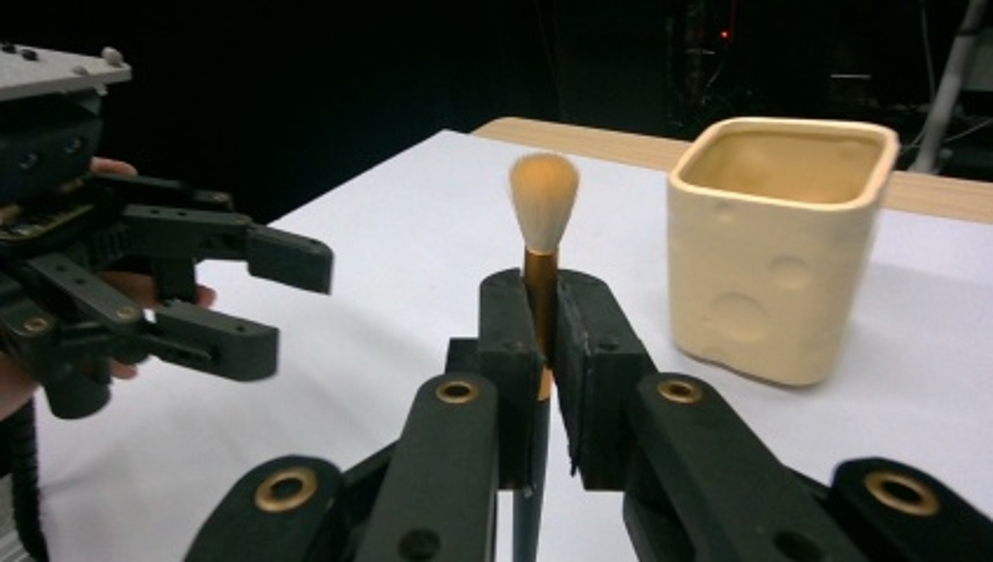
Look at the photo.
(1) How long is it, the cup? Measure in millimeters. Reply in plain English.
Solution: That's around 128 millimeters.
